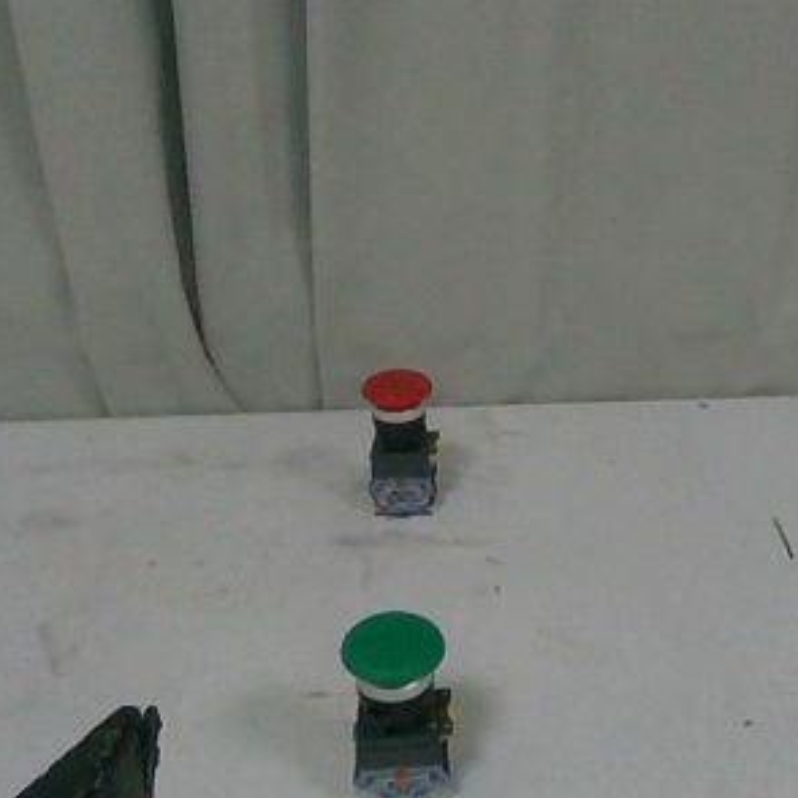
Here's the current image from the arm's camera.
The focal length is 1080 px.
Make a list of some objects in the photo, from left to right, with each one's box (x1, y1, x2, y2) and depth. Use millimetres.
- green push button: [342, 611, 445, 700], 392 mm
- red push button: [361, 369, 432, 413], 581 mm

